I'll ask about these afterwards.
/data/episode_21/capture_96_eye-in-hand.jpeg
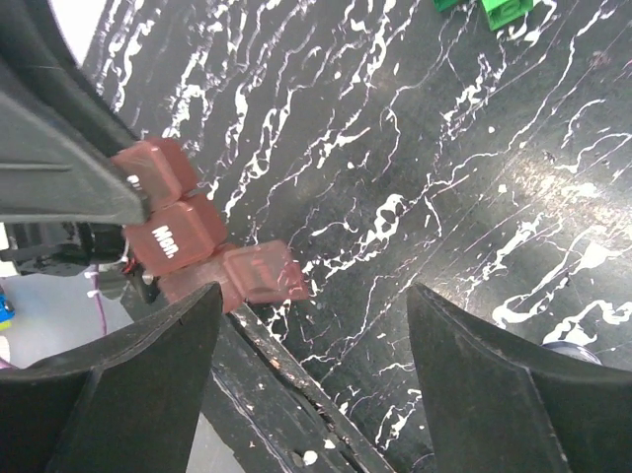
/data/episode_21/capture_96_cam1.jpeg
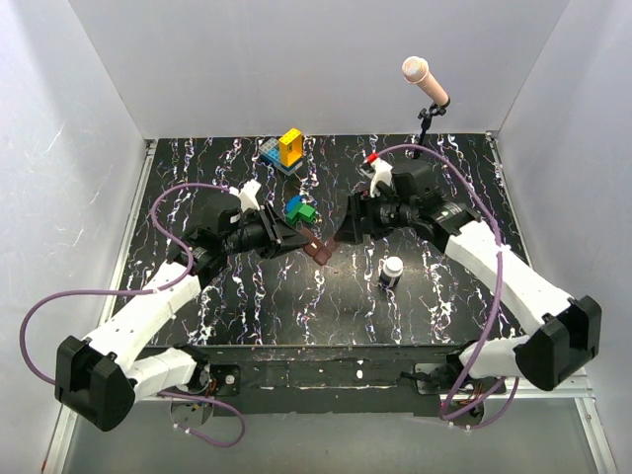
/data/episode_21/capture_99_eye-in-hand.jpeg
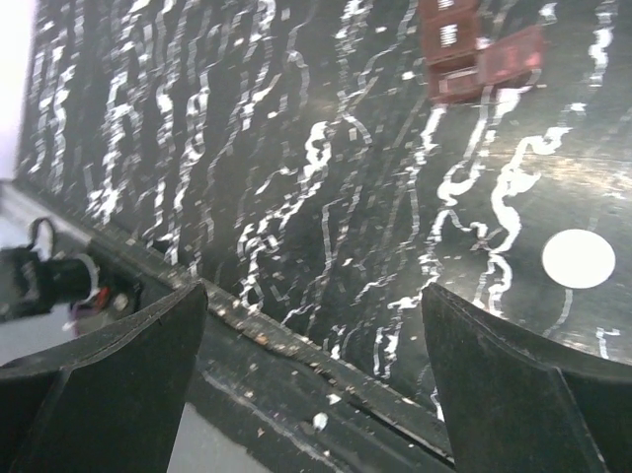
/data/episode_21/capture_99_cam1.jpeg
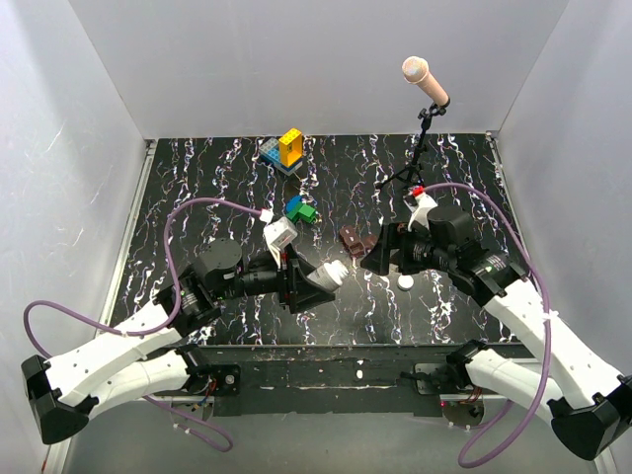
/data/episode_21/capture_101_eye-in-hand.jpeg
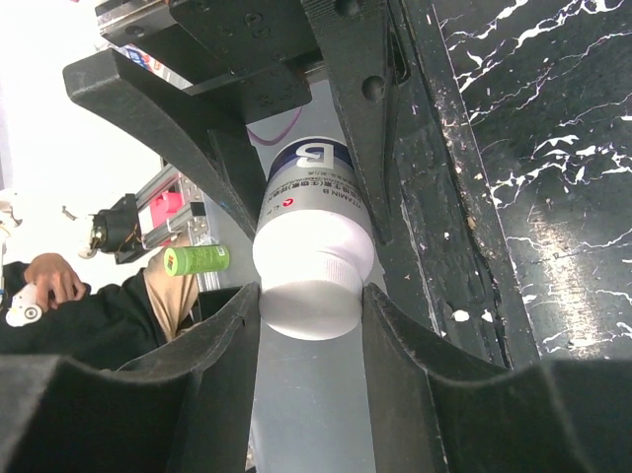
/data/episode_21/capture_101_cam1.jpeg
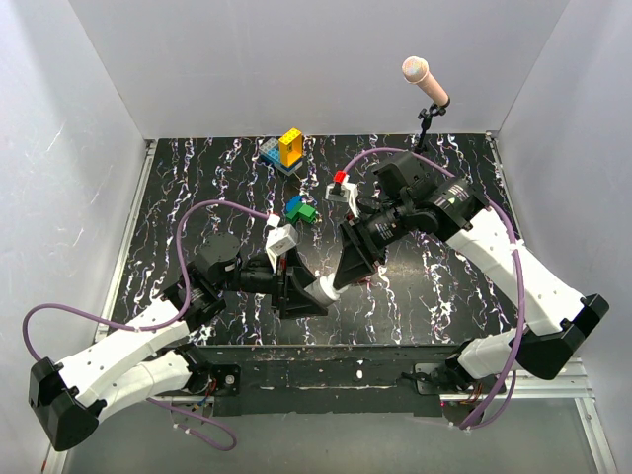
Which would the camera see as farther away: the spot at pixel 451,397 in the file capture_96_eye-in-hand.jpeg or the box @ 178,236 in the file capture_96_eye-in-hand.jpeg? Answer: the box @ 178,236 in the file capture_96_eye-in-hand.jpeg
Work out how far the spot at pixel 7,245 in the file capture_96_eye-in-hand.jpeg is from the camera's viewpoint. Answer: 40 centimeters
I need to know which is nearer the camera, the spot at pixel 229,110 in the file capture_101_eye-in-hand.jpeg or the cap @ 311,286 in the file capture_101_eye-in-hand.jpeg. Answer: the cap @ 311,286 in the file capture_101_eye-in-hand.jpeg
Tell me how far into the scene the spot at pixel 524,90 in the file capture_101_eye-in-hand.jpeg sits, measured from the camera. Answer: 37 centimeters
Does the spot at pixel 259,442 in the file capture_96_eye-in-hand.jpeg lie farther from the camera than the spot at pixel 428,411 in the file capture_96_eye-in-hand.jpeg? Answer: yes
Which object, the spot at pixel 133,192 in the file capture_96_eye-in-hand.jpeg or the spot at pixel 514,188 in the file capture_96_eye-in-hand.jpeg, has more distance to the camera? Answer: the spot at pixel 514,188 in the file capture_96_eye-in-hand.jpeg
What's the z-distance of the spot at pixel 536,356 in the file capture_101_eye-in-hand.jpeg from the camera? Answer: 37 centimeters
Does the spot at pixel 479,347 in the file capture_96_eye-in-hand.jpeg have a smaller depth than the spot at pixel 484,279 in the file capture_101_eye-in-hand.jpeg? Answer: yes
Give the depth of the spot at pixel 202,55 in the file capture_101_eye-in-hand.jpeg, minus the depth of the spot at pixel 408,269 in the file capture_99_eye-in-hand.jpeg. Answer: -18 centimeters
